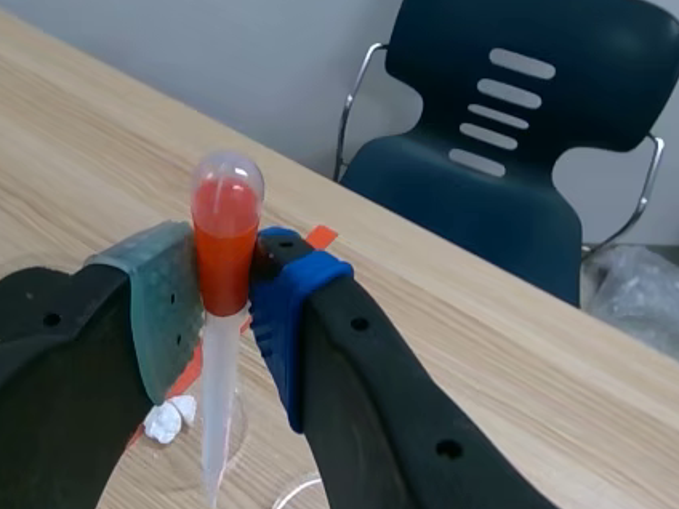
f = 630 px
Need the camera-distance difference: point (x=652, y=456) minus point (x=309, y=280). Measure in millimetres. Answer in a sentence.
Answer:
It's 372 millimeters deeper.
Need the camera-distance difference: point (x=593, y=378) minus point (x=297, y=464). Measure in millimetres. Answer in a sentence.
Answer:
It's 110 millimeters deeper.
Check whether the distance from the camera to point (x=39, y=133) is below 300 millimeters. (yes/no)
Answer:
No
Depth estimate for point (x=394, y=284), please. Measure in millimetres. Tell me briefly.
Answer:
Approximately 527 millimeters.
Find the distance between point (x=377, y=244) and the camera. Measure in millimetres. Tell me briefly.
Answer:
Close to 557 millimeters.
How long would a straight line from point (x=652, y=456) to point (x=39, y=133) be? Measure in millimetres. Tell me briefly.
Answer:
Roughly 570 millimeters.
